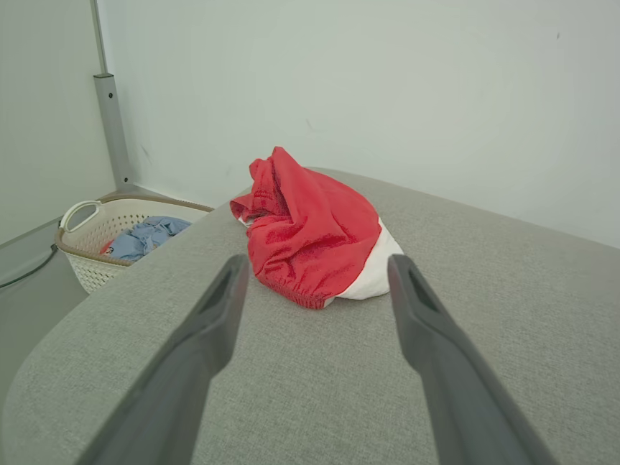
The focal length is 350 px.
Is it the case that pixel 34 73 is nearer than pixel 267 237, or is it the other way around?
pixel 267 237

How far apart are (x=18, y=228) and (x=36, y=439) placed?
70.6cm

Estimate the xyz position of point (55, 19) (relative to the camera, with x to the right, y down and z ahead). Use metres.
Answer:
(-0.497, -0.417, 0.658)

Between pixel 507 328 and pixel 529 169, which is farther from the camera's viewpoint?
pixel 529 169

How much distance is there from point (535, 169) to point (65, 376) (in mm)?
694

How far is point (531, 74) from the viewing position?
1.763ft

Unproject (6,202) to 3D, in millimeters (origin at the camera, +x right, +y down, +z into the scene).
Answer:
(-612, -61, 690)

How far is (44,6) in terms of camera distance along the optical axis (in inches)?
25.04

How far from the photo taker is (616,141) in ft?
1.75

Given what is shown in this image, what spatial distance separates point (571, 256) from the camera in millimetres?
378

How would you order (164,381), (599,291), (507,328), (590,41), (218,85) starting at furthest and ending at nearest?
(218,85)
(590,41)
(599,291)
(507,328)
(164,381)

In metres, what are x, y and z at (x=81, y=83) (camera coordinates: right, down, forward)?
(-0.496, -0.323, 0.746)

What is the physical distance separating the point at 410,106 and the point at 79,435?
633 millimetres

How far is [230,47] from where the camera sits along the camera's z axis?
70.4 cm

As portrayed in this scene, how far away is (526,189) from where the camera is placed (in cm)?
61.5

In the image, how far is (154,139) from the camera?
886mm

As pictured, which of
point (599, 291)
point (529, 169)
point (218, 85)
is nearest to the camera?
point (599, 291)

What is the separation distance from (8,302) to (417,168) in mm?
832

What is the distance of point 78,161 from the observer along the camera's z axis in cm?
80.0

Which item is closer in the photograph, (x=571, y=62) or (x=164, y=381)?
(x=164, y=381)

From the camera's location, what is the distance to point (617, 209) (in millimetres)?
574

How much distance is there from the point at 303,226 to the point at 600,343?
0.842 feet

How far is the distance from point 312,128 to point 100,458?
71.0 cm
